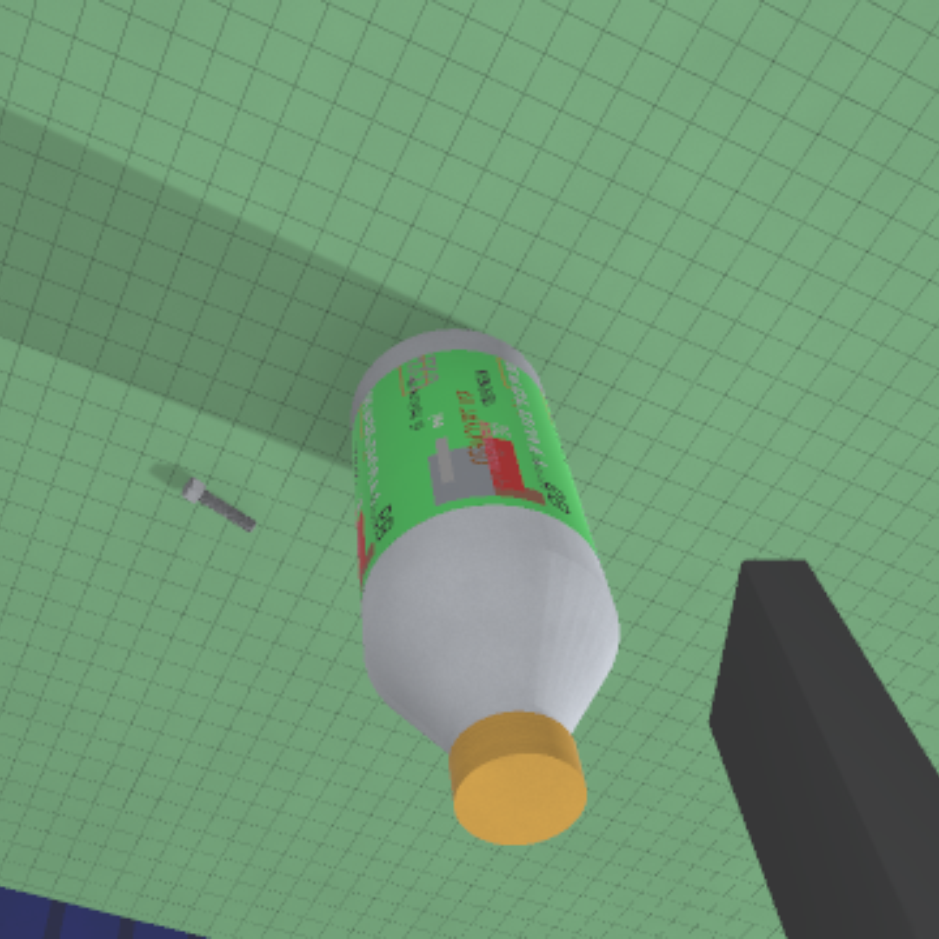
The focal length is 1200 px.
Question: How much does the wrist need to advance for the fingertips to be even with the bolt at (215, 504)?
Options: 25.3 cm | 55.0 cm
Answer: 25.3 cm

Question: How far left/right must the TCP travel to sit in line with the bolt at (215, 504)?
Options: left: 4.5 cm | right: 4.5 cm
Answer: left: 4.5 cm

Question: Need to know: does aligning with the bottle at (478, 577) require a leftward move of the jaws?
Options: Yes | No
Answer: No

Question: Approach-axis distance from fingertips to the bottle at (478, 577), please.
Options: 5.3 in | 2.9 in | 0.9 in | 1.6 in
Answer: 5.3 in

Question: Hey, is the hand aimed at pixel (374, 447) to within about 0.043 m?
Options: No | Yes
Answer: No

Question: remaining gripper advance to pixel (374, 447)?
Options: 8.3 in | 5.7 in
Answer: 8.3 in

